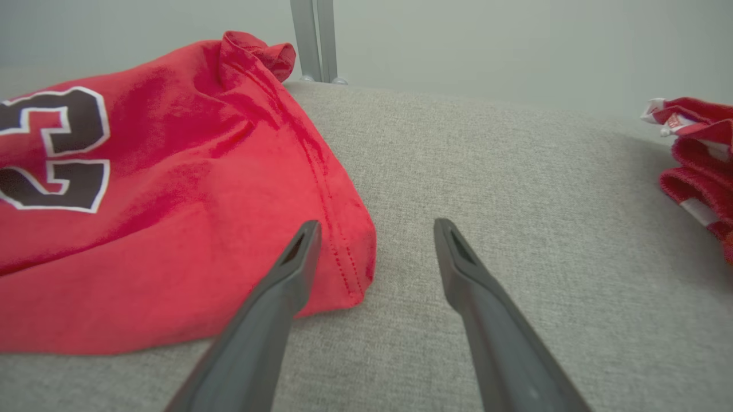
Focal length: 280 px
how far between the spot at pixel 236,161 and the spot at pixel 346,351
Options: 0.19m | 0.12m
0.12m
how far between the spot at pixel 390,294 and the spot at pixel 498,90
Options: 1.01m | 1.86m | 0.54m
0.54m
how far between the spot at pixel 134,319 and the spot at pixel 311,139
Options: 0.13m | 0.09m
0.13m
Need the closer of the spot at pixel 134,319 and the spot at pixel 498,90 to the camera.
Options: the spot at pixel 498,90 | the spot at pixel 134,319
the spot at pixel 134,319
Estimate how far from the lens the spot at pixel 390,294 is.
Options: 0.58m | 0.06m | 0.27m | 0.13m
0.13m
